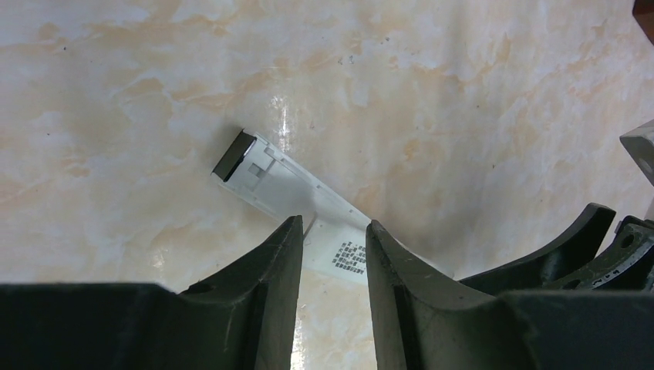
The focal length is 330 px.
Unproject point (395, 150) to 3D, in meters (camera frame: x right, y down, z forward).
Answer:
(0.042, -0.023, 0.221)

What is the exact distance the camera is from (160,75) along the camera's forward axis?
0.478 feet

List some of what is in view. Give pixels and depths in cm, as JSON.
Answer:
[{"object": "remote control", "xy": [271, 176], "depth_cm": 15.7}]

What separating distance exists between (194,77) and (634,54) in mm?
444

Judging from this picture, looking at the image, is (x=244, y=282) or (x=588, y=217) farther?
(x=588, y=217)

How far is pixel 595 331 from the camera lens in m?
0.03

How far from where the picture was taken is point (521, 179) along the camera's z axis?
0.30 meters

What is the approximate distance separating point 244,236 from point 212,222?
0.02 metres

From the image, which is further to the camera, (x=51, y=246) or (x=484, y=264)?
(x=484, y=264)

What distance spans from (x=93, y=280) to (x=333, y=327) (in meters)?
0.15

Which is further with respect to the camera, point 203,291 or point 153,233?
point 153,233

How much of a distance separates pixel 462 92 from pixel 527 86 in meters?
0.08

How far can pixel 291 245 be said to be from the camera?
0.376 feet

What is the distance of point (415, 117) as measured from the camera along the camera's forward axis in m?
0.22

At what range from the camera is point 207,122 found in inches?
6.29

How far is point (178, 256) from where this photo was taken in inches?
6.60

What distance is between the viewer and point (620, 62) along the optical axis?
0.34m

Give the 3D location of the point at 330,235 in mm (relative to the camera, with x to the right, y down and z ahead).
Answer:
(-1, 24, 162)
